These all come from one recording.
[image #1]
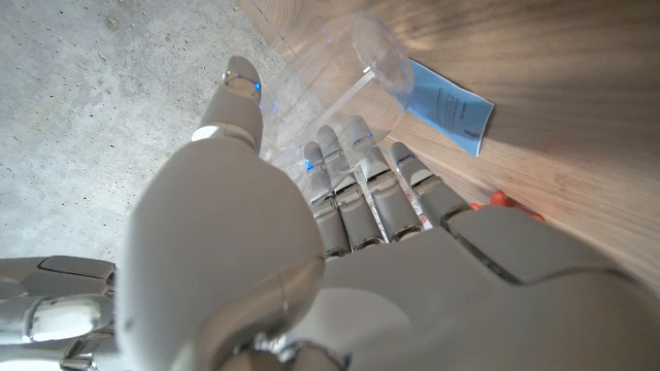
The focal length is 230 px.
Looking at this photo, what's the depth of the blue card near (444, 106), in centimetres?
16.4
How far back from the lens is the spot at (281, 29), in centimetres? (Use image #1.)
41.3
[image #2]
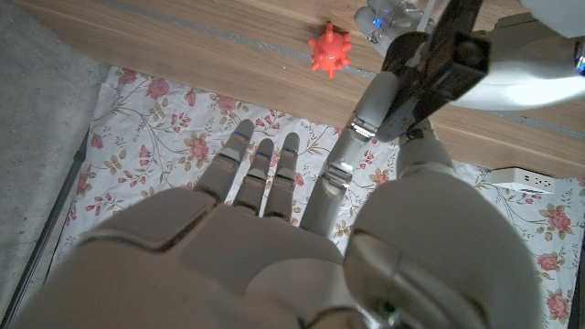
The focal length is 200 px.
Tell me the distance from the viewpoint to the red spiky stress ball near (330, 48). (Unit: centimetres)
29.4
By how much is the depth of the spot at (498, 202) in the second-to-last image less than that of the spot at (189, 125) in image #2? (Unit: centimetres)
41.0
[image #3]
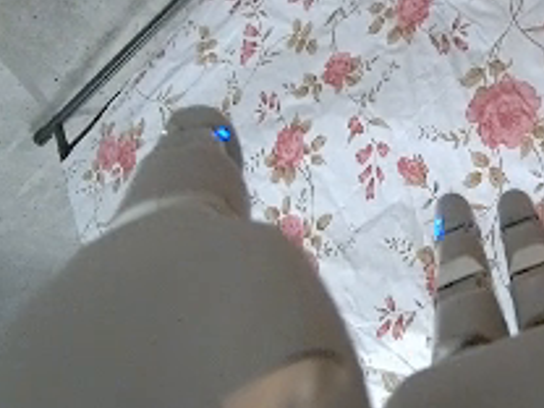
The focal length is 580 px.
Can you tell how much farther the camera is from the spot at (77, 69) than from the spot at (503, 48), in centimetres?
53.3
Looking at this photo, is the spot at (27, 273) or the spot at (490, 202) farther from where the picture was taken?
spot at (27, 273)
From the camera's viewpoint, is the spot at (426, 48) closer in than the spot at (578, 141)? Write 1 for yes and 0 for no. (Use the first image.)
0
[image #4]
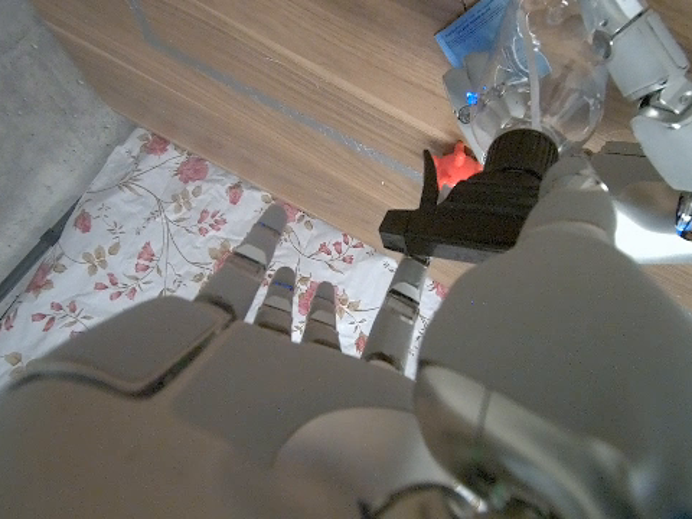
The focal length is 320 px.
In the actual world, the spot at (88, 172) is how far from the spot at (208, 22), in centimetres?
48.8
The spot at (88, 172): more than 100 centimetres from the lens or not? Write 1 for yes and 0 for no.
0
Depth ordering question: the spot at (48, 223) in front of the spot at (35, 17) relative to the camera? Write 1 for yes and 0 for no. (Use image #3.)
0
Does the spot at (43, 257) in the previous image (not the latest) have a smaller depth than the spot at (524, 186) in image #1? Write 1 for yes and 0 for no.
0
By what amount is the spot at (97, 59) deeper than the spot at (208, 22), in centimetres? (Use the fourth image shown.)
17.0
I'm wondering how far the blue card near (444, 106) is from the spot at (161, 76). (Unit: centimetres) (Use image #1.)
75.1
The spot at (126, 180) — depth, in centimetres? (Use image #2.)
58.1
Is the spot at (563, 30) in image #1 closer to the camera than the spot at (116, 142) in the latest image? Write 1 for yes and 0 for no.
1
